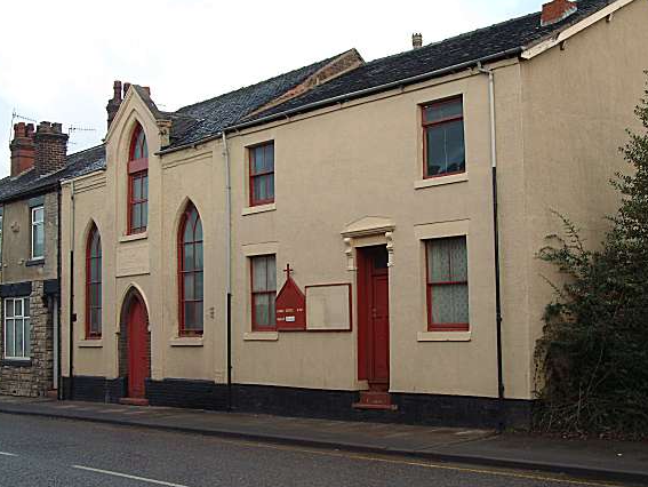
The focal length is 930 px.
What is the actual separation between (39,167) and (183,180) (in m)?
11.3

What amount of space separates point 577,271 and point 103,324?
14.6 m

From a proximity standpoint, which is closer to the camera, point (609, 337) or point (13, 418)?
point (609, 337)

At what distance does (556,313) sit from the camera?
1569 centimetres

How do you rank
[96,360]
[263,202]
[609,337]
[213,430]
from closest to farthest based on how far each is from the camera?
[609,337], [213,430], [263,202], [96,360]

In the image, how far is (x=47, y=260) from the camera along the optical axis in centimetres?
2861

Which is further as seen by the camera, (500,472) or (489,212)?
(489,212)

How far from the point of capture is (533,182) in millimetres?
15952

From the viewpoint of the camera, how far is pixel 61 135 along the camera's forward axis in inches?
1274

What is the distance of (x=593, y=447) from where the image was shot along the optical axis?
1351cm

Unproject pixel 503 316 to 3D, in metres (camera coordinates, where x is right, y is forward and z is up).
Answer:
(3.06, 15.83, -1.24)

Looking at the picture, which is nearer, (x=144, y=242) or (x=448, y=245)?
(x=448, y=245)

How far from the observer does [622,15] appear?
18.4 meters

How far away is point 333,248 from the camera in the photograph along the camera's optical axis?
19046 millimetres

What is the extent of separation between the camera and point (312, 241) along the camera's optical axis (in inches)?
769

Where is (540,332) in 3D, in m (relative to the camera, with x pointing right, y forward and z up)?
(3.65, 15.70, -1.50)

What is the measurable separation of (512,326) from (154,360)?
11.2 metres

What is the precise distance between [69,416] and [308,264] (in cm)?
712

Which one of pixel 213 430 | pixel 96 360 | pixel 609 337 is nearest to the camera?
pixel 609 337

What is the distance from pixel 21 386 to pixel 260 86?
12.2 meters

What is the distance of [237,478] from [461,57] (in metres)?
9.33

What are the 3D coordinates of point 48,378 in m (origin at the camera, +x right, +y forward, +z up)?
(-8.33, 28.20, -4.10)

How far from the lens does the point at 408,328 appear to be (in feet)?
57.0
